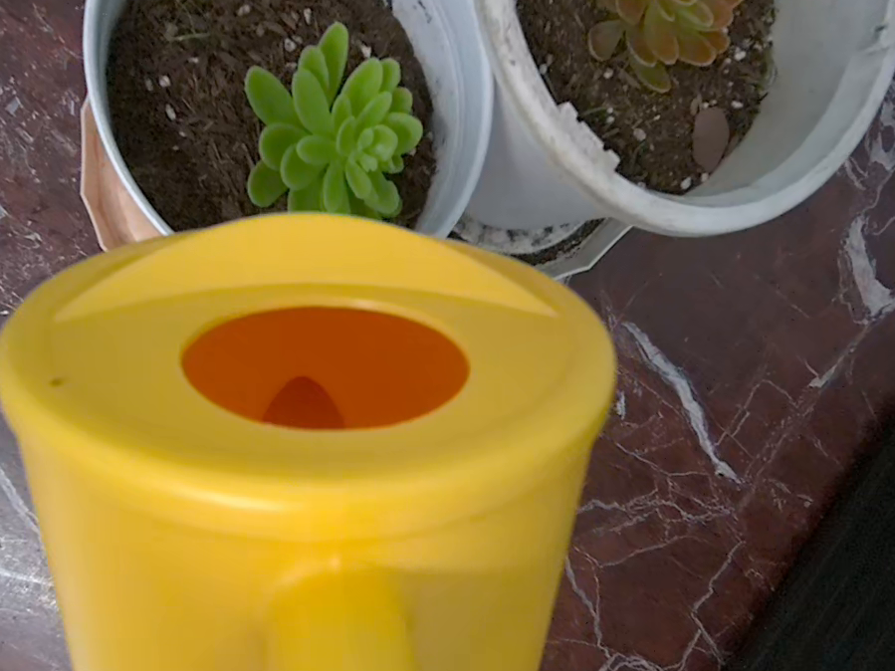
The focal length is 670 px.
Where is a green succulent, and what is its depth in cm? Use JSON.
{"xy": [337, 129], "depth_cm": 21.8}
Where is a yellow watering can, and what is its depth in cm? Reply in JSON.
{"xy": [291, 491], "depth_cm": 7.0}
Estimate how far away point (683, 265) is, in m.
0.394
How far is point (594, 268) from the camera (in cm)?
37.9
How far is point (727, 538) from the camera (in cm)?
43.0
